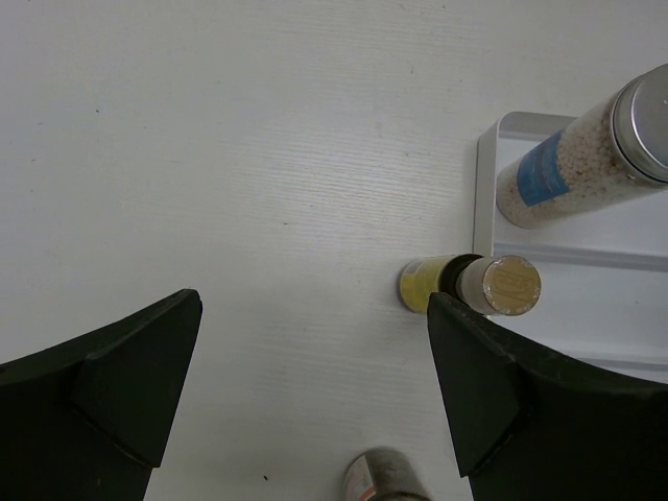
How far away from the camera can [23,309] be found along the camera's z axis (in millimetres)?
323

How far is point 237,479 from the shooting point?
31.8 cm

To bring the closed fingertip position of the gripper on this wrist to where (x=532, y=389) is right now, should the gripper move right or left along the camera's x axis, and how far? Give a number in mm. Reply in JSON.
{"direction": "right", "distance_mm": 43}

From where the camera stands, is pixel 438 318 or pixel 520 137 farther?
pixel 520 137

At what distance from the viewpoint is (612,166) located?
212 millimetres

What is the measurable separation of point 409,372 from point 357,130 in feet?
0.666

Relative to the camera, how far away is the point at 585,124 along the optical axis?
226 millimetres

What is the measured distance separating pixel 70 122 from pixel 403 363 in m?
0.338

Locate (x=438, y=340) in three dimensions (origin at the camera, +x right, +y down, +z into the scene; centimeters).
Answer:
(3.7, 2.8, 13.4)

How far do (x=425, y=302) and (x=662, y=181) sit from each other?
14.0 cm

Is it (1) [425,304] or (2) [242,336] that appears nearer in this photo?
(1) [425,304]

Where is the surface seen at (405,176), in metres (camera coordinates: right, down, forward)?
(0.066, -0.065, 0.342)

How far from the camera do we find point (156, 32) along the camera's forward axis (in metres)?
0.345

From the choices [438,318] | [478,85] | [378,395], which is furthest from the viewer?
[478,85]

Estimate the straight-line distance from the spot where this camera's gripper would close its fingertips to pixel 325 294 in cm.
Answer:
18.3

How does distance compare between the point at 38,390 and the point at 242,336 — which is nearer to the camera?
the point at 38,390

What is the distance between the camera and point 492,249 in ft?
1.004

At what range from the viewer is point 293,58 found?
34.7 centimetres

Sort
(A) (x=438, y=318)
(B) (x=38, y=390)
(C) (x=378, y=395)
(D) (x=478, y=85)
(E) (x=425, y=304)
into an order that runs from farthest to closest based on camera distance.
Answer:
(D) (x=478, y=85), (C) (x=378, y=395), (E) (x=425, y=304), (A) (x=438, y=318), (B) (x=38, y=390)

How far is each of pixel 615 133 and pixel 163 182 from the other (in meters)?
0.308

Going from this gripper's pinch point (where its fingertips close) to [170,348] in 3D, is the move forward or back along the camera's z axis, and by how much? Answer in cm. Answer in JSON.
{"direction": "back", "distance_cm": 2.5}

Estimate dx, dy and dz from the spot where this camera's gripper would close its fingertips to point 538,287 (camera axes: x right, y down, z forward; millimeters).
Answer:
(101, -2, 35)

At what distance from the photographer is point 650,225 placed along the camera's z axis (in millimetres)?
341

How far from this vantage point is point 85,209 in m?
0.331

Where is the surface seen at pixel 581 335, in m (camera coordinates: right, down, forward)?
(0.209, 0.066, 0.331)

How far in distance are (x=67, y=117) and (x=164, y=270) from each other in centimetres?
15.3

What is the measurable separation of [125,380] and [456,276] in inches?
6.78
